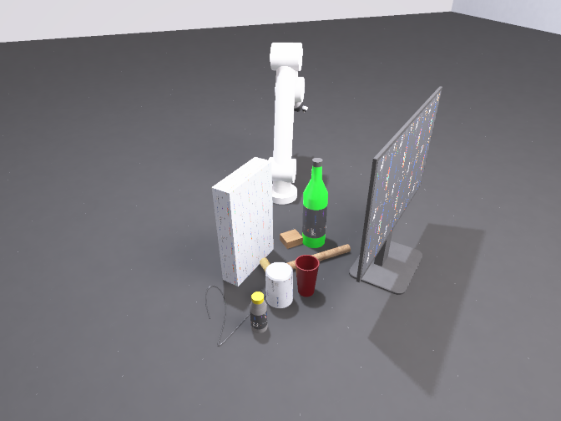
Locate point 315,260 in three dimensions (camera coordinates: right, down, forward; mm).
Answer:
(96, 138, 1094)

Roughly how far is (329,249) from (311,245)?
0.058 metres

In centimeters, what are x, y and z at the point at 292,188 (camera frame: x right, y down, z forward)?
(4.8, -8.6, 154.6)

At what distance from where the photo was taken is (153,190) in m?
1.613

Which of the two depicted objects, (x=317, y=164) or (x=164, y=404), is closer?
(x=164, y=404)

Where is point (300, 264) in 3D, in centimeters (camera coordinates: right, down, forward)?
(5.5, 15.1, 110.7)

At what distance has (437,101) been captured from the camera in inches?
44.90

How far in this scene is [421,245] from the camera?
4.286 ft

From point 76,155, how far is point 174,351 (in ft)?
4.364

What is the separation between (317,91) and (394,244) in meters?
1.654

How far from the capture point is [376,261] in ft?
3.955

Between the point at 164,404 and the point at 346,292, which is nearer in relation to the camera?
the point at 164,404

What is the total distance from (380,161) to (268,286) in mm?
457

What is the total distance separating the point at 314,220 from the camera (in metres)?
1.236

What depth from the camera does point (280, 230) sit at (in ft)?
4.510

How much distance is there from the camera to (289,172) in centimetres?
144.5

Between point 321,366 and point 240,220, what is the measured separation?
1.359 feet

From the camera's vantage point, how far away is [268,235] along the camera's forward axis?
4.030ft

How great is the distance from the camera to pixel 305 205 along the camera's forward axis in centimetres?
122.1

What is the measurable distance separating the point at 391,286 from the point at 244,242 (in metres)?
0.437
